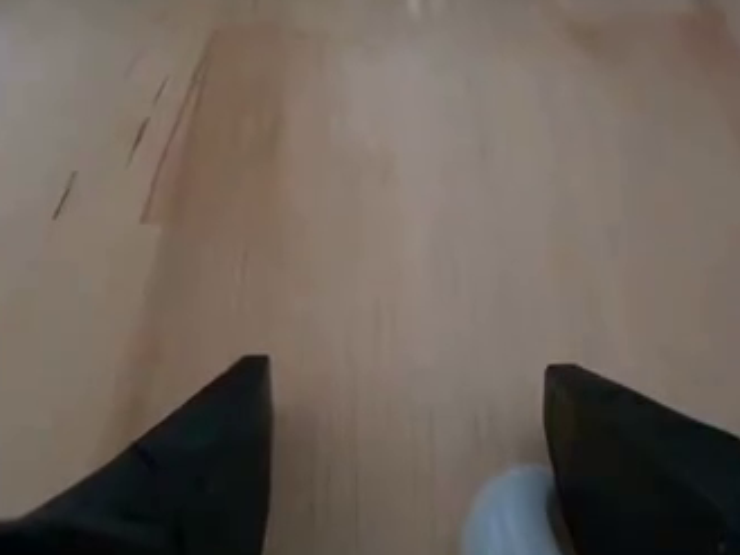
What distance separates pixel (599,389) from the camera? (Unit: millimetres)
The camera is separated from pixel (599,389) by 97 millimetres.
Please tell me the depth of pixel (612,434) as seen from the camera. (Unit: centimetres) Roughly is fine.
The range from the camera to pixel (612,434) is 9 centimetres.
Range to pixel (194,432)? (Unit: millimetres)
The z-distance from the camera to pixel (194,432) is 78 millimetres.
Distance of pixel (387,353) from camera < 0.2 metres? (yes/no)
yes
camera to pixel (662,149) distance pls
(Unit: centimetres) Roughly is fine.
The camera is separated from pixel (662,149) by 14 centimetres.
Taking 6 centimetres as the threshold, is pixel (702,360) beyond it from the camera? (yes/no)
yes
